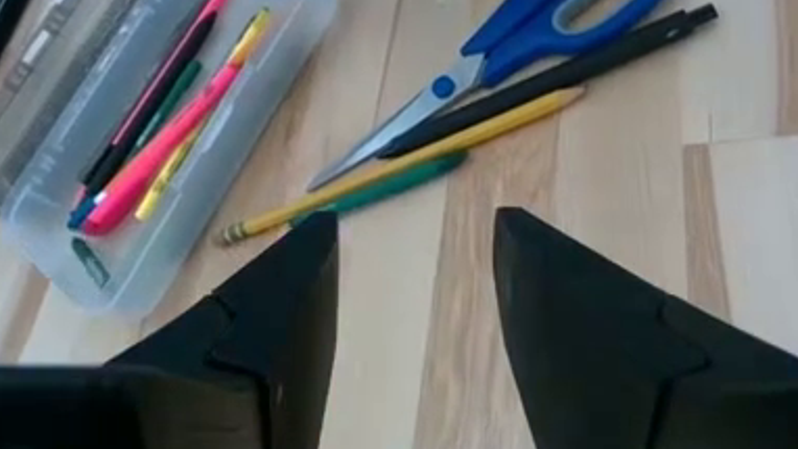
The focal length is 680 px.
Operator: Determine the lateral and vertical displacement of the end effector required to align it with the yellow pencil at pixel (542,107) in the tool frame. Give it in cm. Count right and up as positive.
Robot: 6.2, -2.9
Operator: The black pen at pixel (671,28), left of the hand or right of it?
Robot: right
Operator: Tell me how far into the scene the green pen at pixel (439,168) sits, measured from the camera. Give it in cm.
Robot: 28.3
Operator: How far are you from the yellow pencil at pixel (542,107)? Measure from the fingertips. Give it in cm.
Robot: 17.1
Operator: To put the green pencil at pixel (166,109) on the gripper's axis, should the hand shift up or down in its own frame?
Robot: down
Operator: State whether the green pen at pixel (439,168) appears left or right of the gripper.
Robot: right
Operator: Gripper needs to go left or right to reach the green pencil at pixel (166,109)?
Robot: left
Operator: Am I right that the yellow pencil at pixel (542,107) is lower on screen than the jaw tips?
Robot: no
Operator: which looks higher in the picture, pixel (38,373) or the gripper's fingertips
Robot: the gripper's fingertips
